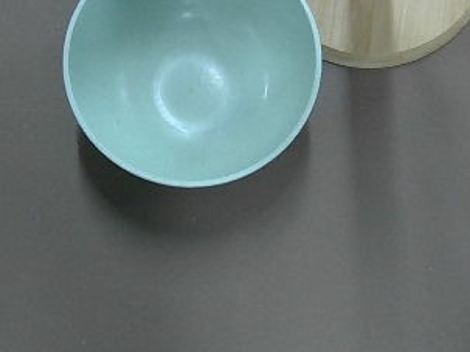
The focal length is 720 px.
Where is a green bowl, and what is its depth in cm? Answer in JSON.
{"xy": [193, 47], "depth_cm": 42.0}
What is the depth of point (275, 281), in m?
0.41
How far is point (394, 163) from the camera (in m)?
0.42
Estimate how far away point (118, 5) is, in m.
0.39
